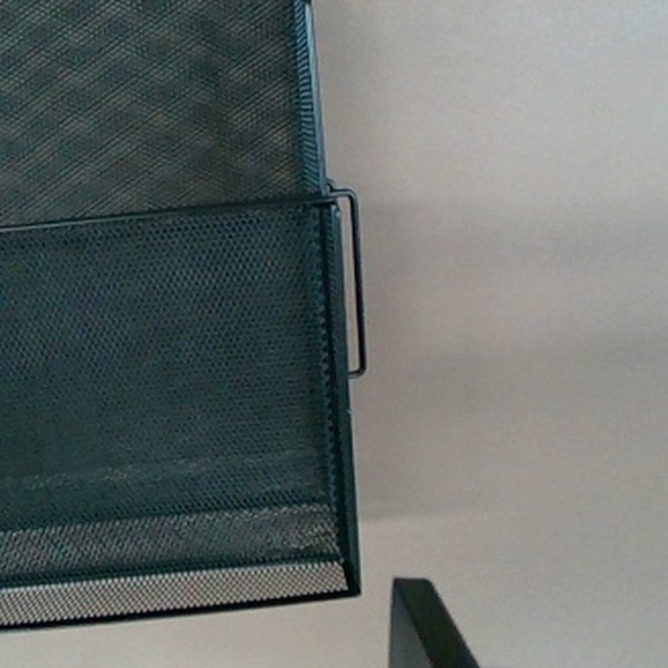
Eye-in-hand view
> side-to-side offset of the basket at pixel (x=66, y=288) from fingertips
(in cm) Positive means left.
+8.3
> Depth of the basket at pixel (x=66, y=288) from the viewer? (in cm)
50.4
> camera image wise should i go up or down to be aiming at the basket at pixel (x=66, y=288)
up
